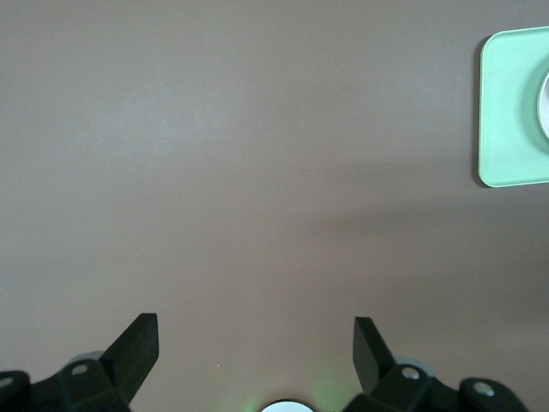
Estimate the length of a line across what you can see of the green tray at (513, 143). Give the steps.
Physical span ≈ 26.7 cm
Opposite edges: (513, 30), (513, 184)
Apparent span = 184 − 30 = 154 px
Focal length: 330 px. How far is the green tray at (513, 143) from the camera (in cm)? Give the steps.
Distance from the camera = focal length × physical span / apparent span = 330 × 26.7 / 154 = 57.2 cm
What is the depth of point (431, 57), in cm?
57.2
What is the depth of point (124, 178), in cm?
60.7
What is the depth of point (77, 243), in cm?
63.0
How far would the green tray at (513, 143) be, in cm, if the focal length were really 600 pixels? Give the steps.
Distance from the camera = focal length × physical span / apparent span = 600 × 26.7 / 154 = 104.0 cm
